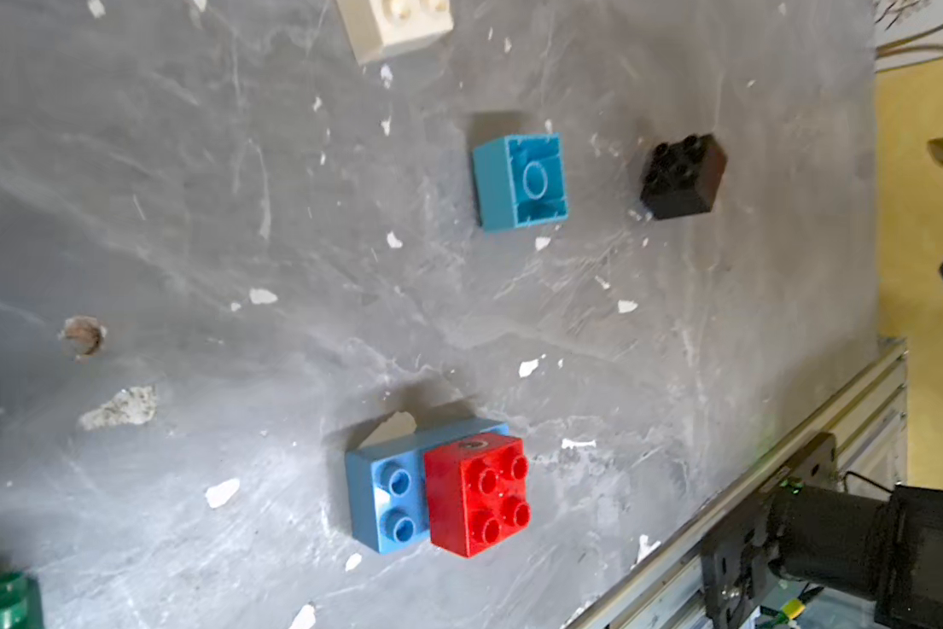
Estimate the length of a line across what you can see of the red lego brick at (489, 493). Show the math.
True span ~ 3.6 cm
Edges: (426, 500), (525, 490)
Span in the image = sqrt((525 - 426)**2 + (500 - 490)**2) = 100 px
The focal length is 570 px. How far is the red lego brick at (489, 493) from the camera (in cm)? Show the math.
Depth = focal length * true span / span in the image = 570 * 3.6 / 100 = 20.5 cm
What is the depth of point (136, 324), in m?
0.163
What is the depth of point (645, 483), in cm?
32.6
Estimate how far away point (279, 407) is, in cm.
19.1
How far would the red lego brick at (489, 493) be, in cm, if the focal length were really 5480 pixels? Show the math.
Depth = focal length * true span / span in the image = 5480 * 3.6 / 100 = 197.3 cm
